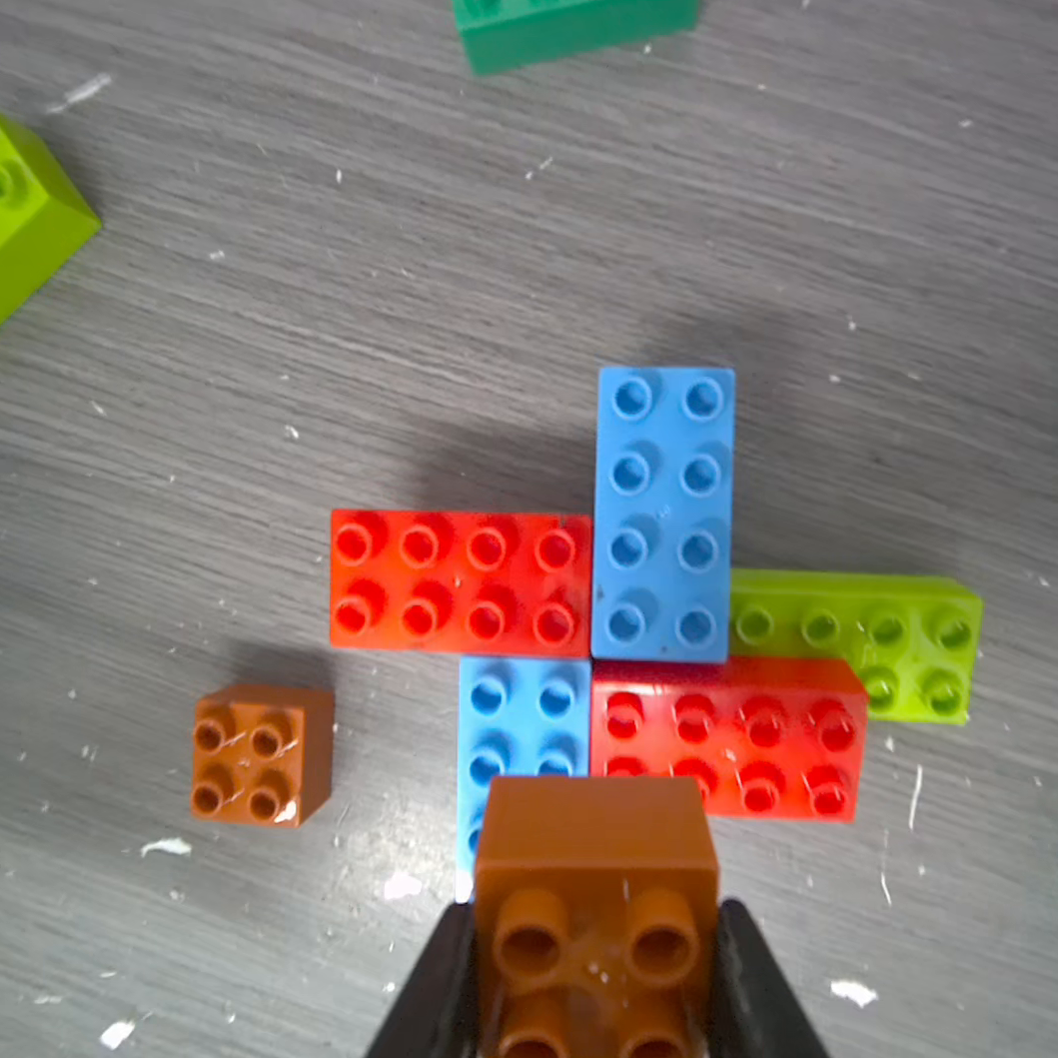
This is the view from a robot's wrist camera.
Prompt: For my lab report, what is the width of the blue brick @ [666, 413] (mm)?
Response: Around 31 mm

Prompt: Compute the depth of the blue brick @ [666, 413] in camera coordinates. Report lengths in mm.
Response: Around 155 mm

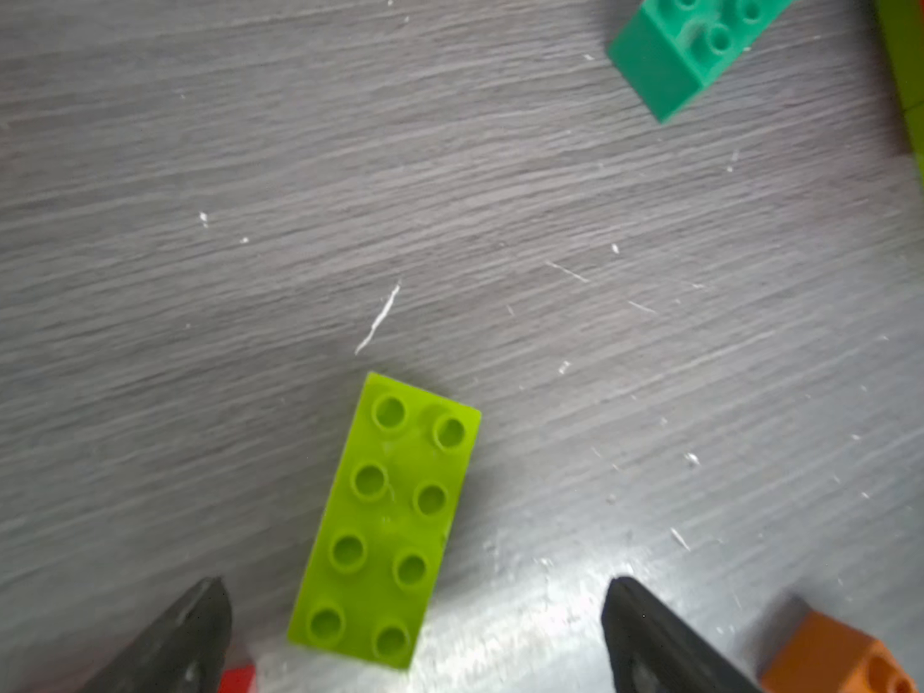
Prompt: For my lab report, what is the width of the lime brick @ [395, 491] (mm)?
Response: Around 30 mm

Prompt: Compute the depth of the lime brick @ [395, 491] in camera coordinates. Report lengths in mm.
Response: Around 101 mm

